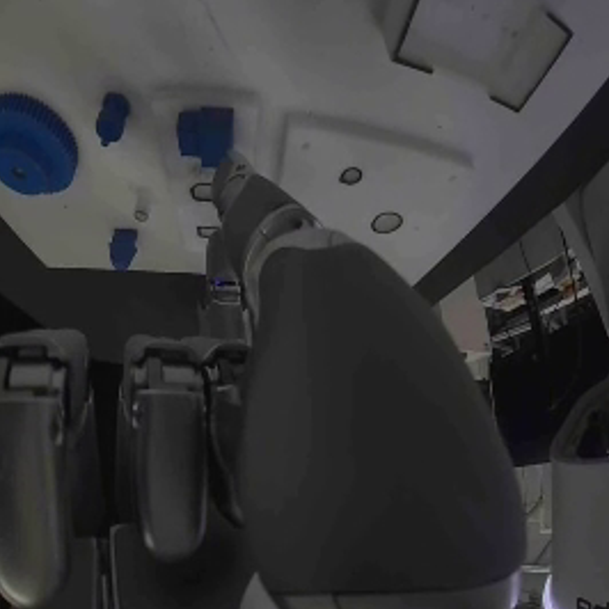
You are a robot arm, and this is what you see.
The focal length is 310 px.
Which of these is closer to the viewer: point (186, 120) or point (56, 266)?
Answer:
Point (186, 120)
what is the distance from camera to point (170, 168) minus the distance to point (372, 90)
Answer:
2.6cm
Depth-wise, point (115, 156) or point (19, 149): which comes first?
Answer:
Point (19, 149)
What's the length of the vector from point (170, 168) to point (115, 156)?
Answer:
3.5cm
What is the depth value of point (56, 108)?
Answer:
11.4cm
